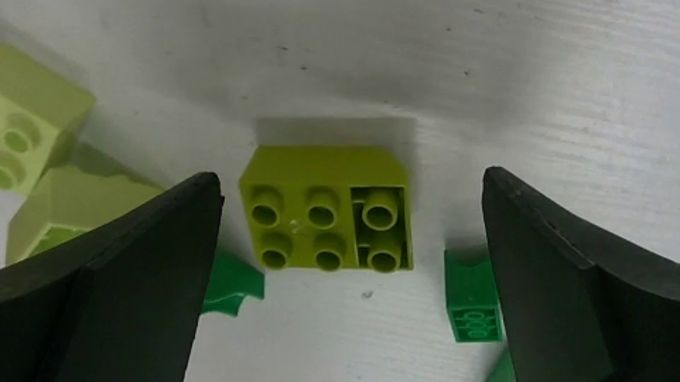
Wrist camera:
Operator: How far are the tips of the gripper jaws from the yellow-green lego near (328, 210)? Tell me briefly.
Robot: The gap from the gripper tips to the yellow-green lego near (328, 210) is around 12 mm.
